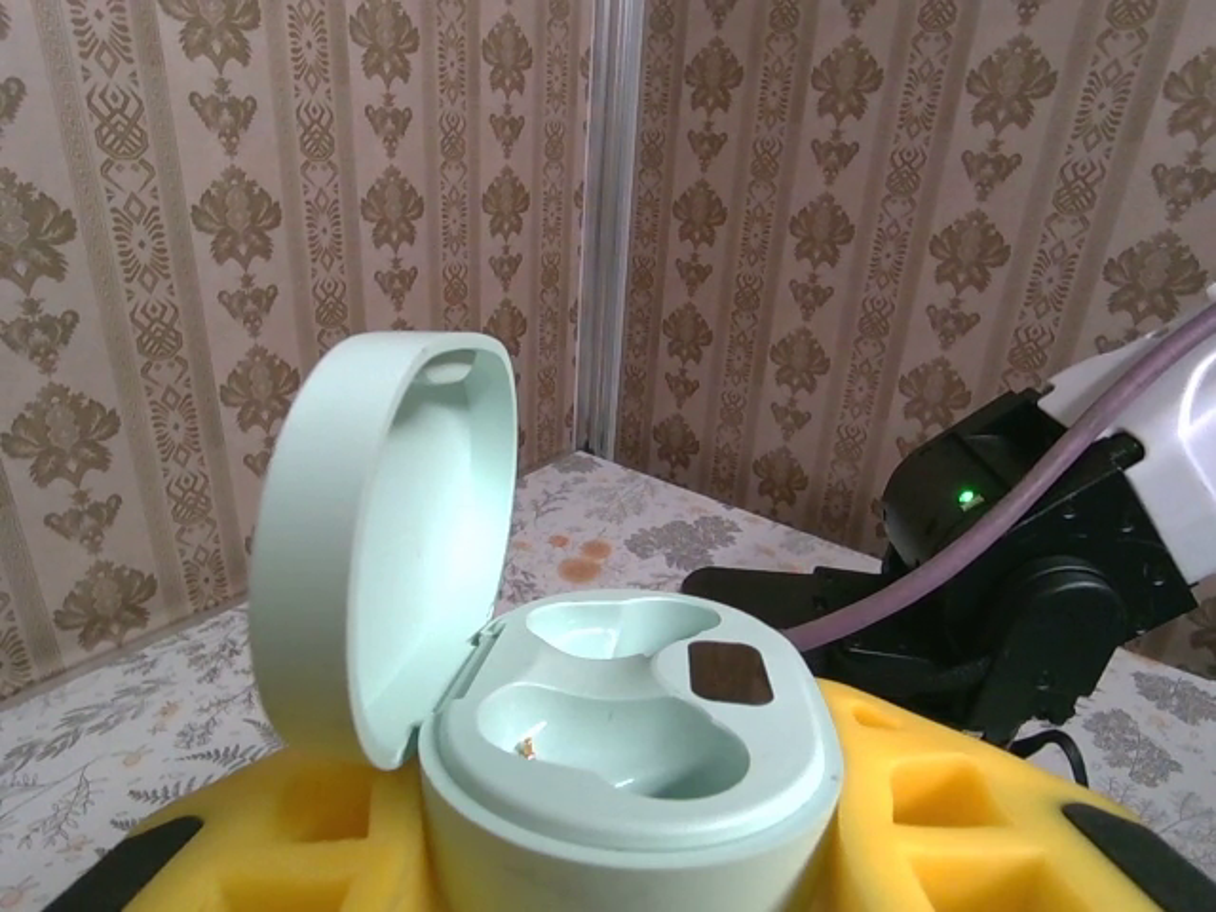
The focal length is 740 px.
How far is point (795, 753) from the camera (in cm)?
6.3
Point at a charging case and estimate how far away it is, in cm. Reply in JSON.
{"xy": [627, 749], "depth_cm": 7.1}
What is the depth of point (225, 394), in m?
0.583
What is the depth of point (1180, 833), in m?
0.448
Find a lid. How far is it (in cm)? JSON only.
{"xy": [382, 532], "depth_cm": 7.9}
